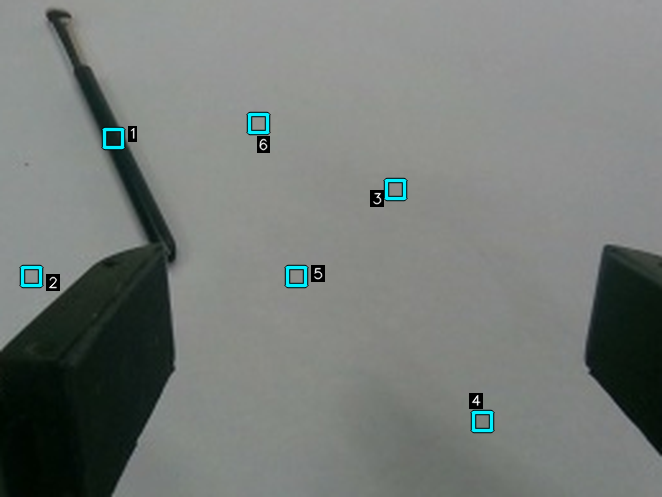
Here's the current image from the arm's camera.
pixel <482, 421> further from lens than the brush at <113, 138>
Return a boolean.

False

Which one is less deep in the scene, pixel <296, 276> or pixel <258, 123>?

pixel <296, 276>

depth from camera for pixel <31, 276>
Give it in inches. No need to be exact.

7

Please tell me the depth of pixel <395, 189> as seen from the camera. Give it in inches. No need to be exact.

7

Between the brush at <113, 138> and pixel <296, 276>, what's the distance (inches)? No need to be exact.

4

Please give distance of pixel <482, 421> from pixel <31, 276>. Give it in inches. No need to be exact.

5

